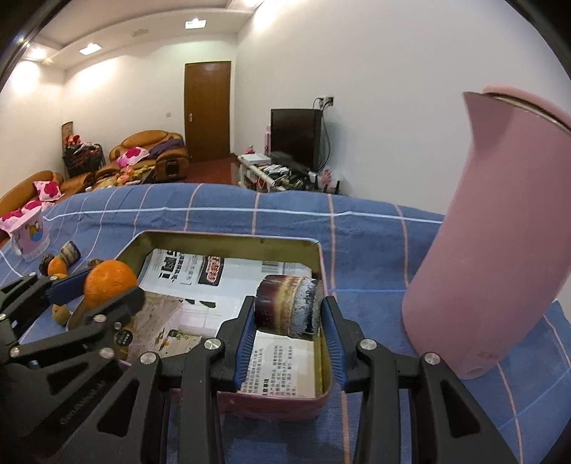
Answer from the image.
Q: Depth reading at the surface at [395, 311]?
A: The surface at [395, 311] sits about 19 centimeters away.
Q: What's the depth to the surface at [266, 266]?
A: It's 23 centimeters away.
Q: What distance is there between the surface at [208, 241] and the surface at [384, 358]?
A: I get 20 centimeters.
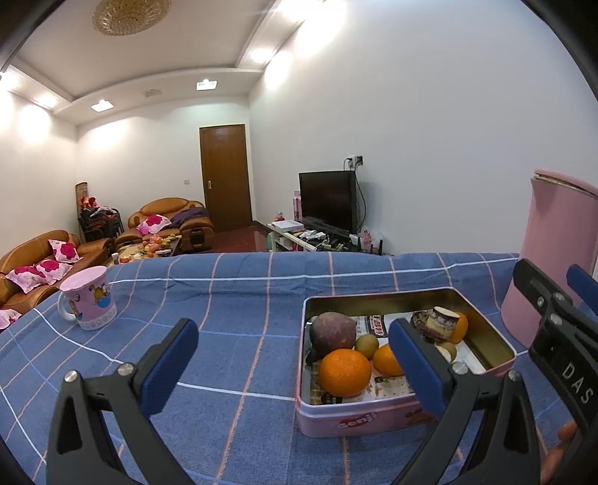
Q: Depth reading at the surface at [130, 332]?
A: The surface at [130, 332] sits about 26 centimeters away.
Q: What's the depth to the surface at [444, 225]?
A: It's 102 centimeters away.
Q: What distance is there between the surface at [375, 138] and the surface at [345, 370]?
A: I get 155 centimeters.
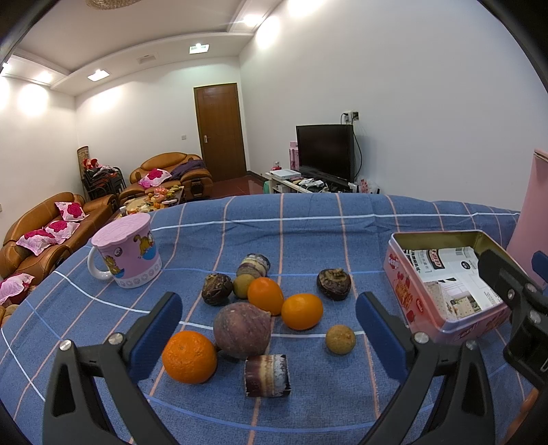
Q: Depth reading at the surface at [376, 135]?
A: The surface at [376, 135] sits about 124 centimeters away.
Q: What's the depth to the surface at [297, 219]?
A: It's 31 centimeters away.
Q: What distance is there between the surface at [327, 275] and the surface at [251, 366]?
A: I get 13 centimeters.
